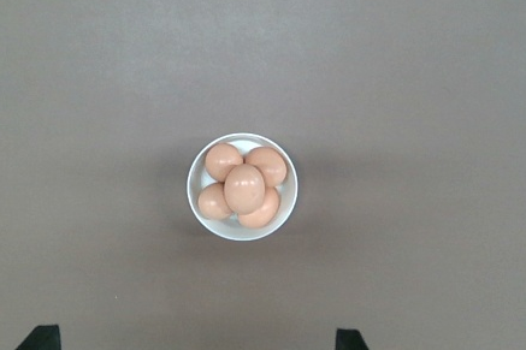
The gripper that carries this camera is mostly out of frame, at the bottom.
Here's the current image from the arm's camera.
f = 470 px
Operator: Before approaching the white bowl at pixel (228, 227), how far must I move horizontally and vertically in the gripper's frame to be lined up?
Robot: right by 9 millimeters, down by 47 millimeters
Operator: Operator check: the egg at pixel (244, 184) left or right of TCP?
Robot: right
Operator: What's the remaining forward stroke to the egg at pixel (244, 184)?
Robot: roughly 316 millimeters
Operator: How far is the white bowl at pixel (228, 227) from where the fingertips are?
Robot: roughly 356 millimeters
